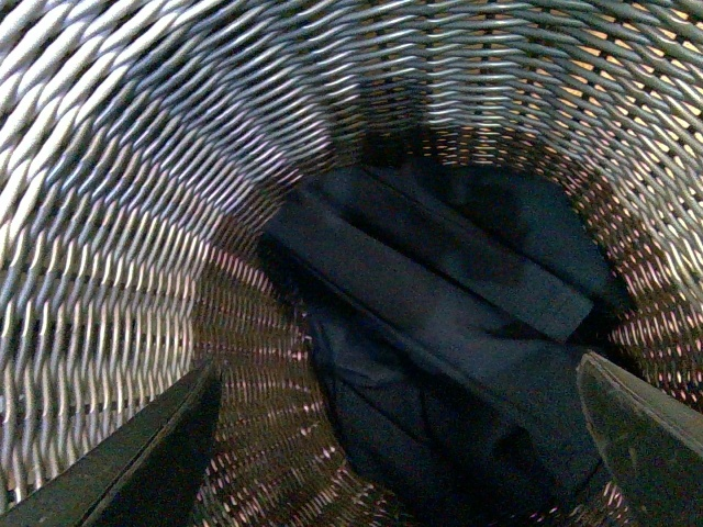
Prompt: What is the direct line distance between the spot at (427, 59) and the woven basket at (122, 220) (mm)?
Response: 208 mm or so.

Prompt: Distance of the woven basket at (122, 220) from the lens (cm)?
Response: It's about 26.0 cm away.

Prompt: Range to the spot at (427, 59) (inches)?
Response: Estimated at 10.4 in.

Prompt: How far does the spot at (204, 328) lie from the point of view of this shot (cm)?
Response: The spot at (204, 328) sits about 34.9 cm away.

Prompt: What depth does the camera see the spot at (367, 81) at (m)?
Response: 0.280 m, roughly.

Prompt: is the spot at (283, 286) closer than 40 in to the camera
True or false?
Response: true

